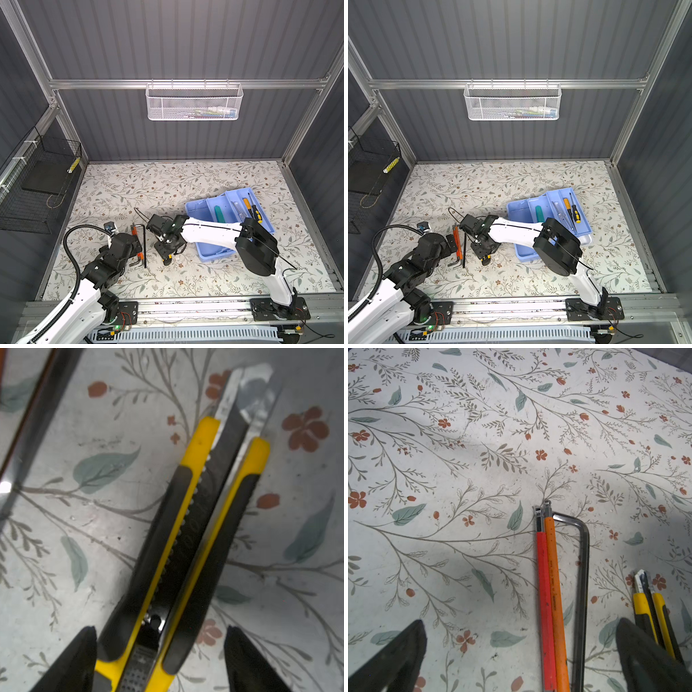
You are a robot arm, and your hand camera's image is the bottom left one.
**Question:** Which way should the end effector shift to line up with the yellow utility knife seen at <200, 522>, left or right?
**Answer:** right

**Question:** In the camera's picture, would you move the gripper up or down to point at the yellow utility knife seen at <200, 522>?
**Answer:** up

